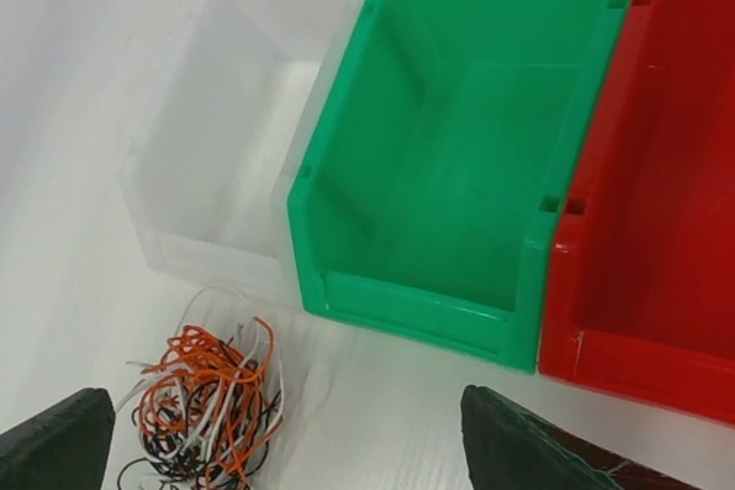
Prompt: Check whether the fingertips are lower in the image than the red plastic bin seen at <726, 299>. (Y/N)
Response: Y.

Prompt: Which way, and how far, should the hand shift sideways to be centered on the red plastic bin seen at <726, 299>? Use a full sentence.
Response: The sideways correction needed to align the end effector with the red plastic bin seen at <726, 299> is 18.8 centimeters to the right.

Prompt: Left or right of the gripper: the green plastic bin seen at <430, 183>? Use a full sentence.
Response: The lateral correction needed for the green plastic bin seen at <430, 183> is to the right.

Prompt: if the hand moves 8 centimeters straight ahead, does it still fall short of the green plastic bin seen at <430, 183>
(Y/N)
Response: Y

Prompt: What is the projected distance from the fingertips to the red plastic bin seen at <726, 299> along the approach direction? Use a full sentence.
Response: Measured along the approach axis, the fingertips are short of the red plastic bin seen at <726, 299> by 9.6 centimeters.

